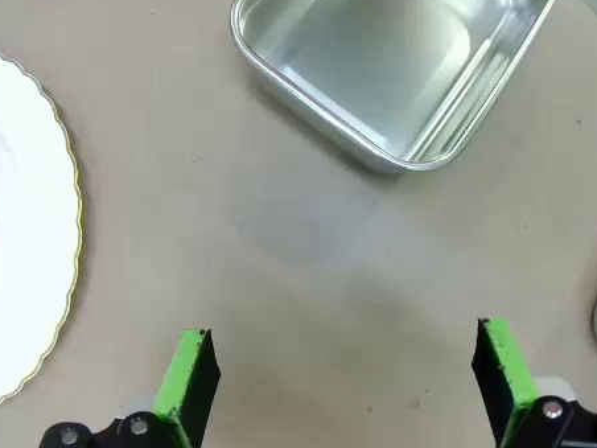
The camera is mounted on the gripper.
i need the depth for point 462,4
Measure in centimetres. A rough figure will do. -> About 27 centimetres.
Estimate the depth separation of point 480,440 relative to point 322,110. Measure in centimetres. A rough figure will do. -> About 3 centimetres.
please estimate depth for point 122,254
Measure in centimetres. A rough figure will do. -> About 25 centimetres.
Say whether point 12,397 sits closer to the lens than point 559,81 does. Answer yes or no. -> Yes.
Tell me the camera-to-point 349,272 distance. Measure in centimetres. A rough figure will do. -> About 26 centimetres.
